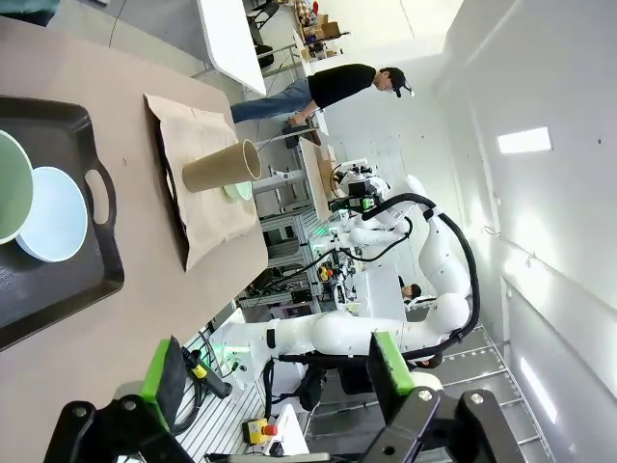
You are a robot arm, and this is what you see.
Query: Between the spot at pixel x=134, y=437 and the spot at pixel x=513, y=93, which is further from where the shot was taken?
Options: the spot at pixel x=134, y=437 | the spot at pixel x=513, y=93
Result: the spot at pixel x=513, y=93
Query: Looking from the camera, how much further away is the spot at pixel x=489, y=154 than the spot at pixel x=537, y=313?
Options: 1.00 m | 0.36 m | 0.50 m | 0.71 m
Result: 0.71 m
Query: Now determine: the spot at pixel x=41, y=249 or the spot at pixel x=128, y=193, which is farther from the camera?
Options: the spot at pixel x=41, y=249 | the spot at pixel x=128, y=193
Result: the spot at pixel x=128, y=193
